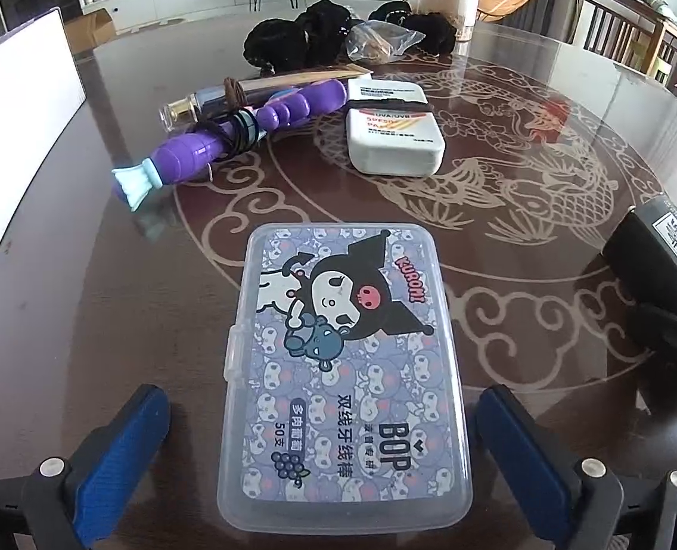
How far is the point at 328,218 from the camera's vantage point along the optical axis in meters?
0.160

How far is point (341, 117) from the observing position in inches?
8.36

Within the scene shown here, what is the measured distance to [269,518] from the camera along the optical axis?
6.6 centimetres

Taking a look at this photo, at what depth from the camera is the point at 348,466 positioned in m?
0.071

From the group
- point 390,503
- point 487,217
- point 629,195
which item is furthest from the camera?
point 629,195

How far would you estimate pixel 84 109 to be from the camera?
9.50 inches

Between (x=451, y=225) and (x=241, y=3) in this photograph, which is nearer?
(x=451, y=225)

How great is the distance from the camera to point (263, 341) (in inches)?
3.50

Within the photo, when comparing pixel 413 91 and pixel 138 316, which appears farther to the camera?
pixel 413 91

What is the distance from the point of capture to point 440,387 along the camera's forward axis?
0.082 m

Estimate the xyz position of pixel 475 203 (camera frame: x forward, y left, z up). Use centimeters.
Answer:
(17.0, -6.8, 3.5)

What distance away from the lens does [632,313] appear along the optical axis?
0.128 m

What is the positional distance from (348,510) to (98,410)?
0.312 feet

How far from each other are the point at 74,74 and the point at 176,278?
26.2cm

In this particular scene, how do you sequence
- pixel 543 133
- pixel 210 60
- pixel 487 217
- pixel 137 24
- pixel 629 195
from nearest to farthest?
1. pixel 487 217
2. pixel 629 195
3. pixel 543 133
4. pixel 210 60
5. pixel 137 24

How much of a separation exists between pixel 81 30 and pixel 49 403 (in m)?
2.786

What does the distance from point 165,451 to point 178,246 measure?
0.284 feet

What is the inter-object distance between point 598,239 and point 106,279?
24.3 cm

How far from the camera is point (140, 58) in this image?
31.1 centimetres

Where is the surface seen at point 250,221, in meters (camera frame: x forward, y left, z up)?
(0.157, 0.039, 0.023)

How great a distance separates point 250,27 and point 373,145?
1.049 feet

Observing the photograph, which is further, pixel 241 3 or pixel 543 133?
pixel 241 3

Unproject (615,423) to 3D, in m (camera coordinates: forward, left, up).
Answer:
(0.105, -0.109, -0.057)
